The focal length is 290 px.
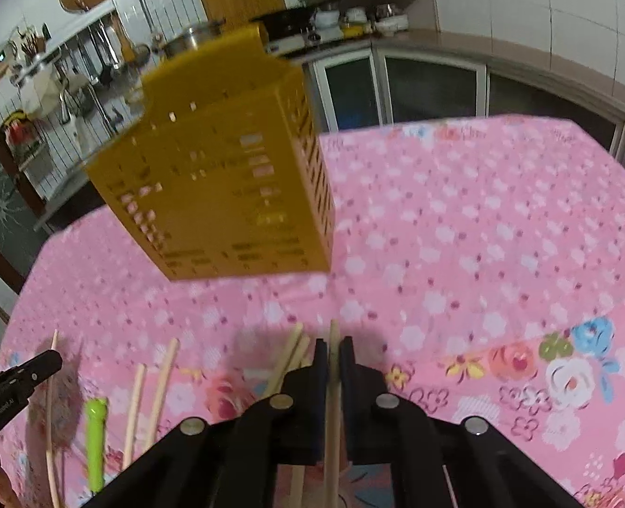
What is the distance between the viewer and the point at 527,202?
0.664ft

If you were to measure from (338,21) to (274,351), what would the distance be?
172.7cm

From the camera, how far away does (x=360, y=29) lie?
3.663 feet

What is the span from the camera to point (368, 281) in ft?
0.619

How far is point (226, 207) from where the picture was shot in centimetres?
17.1

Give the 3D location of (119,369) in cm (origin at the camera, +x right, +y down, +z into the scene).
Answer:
(-16.4, 9.3, 18.8)

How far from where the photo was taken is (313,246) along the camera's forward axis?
0.189 meters

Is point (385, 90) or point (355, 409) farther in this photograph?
point (385, 90)

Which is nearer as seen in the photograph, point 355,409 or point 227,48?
point 355,409

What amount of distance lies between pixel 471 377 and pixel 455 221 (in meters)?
0.123

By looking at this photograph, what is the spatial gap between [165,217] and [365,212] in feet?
0.511

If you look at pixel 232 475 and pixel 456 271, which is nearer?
pixel 232 475

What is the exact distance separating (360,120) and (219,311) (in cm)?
126.7

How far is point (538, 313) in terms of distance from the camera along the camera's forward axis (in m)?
0.139

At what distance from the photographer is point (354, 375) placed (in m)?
0.093

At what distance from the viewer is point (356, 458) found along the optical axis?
0.063 meters

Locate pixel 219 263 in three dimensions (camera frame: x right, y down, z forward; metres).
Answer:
(-0.071, 0.007, 0.213)

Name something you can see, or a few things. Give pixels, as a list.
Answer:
- green-handled utensil [96, 436]
